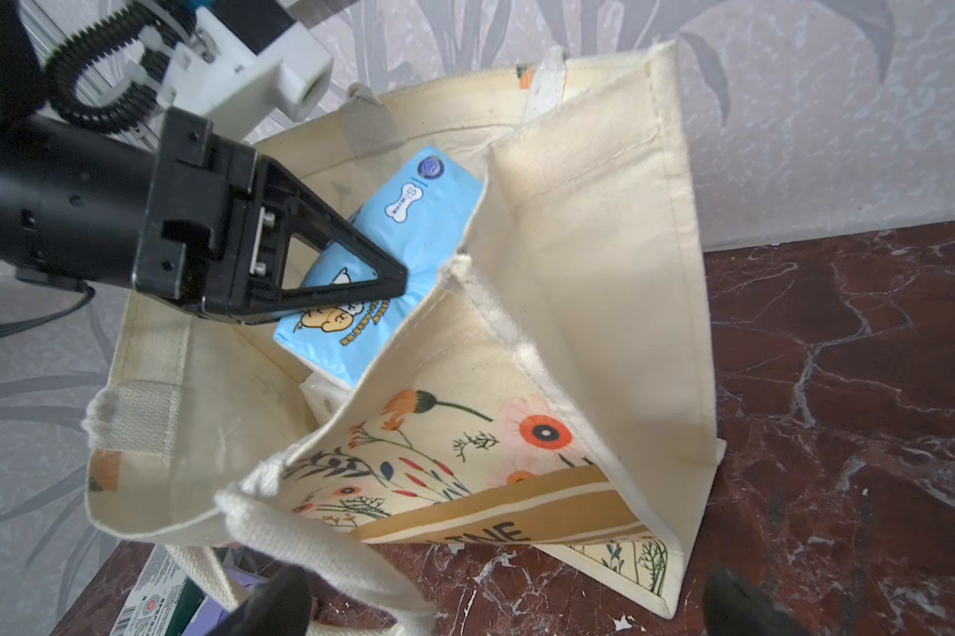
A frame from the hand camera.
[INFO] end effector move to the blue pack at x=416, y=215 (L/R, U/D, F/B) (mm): 50 left, 54 up, 169 forward
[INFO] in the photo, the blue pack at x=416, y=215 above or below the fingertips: above
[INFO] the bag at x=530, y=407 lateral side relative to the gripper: right
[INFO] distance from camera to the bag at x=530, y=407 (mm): 165
